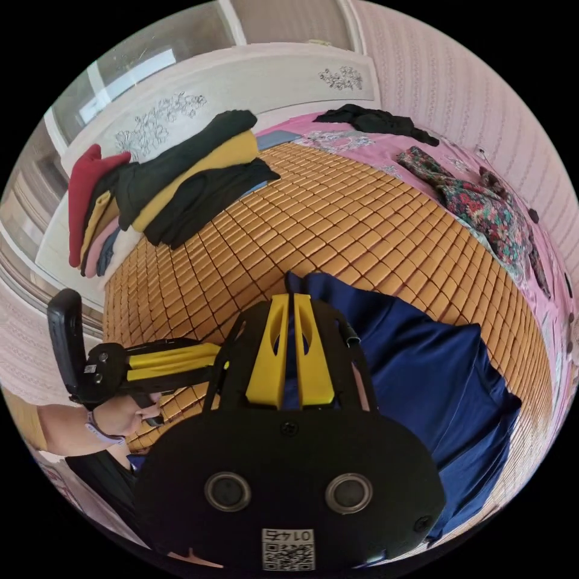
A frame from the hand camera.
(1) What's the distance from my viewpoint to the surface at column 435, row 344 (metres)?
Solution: 0.148 m
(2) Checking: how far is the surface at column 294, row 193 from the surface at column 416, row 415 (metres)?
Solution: 0.405 m
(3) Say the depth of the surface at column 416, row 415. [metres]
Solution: 0.128 m
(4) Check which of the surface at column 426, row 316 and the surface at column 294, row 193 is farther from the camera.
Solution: the surface at column 294, row 193
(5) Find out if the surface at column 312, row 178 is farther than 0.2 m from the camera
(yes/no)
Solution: yes
